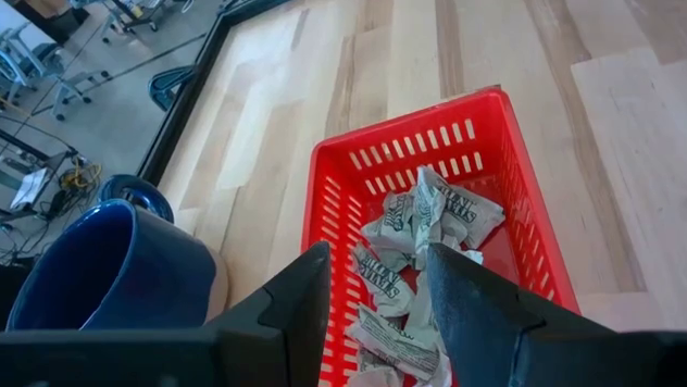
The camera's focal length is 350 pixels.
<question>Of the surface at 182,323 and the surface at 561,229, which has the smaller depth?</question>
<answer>The surface at 561,229</answer>
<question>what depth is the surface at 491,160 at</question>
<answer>About 8 in</answer>
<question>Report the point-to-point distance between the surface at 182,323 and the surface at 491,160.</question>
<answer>About 8 in</answer>
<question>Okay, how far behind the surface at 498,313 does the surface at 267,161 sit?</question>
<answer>About 10 in</answer>
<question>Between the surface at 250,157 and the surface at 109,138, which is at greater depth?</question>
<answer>The surface at 109,138</answer>
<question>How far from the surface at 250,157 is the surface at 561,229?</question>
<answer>About 10 in</answer>
